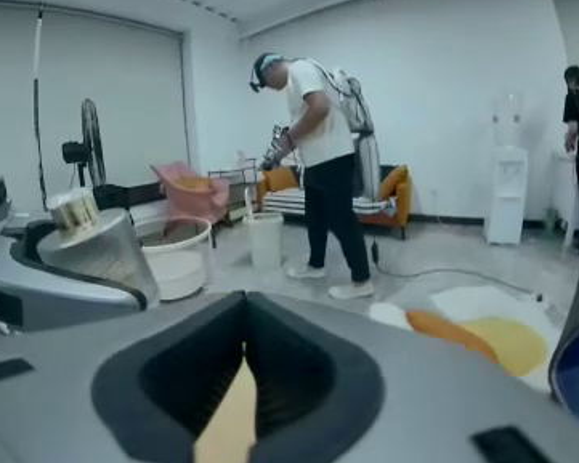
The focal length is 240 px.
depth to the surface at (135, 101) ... 7.0ft
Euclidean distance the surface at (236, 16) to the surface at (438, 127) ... 10.3ft
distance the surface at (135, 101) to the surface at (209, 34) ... 4.7ft
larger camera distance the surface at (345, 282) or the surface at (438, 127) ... the surface at (438, 127)
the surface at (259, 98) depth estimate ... 10.7ft
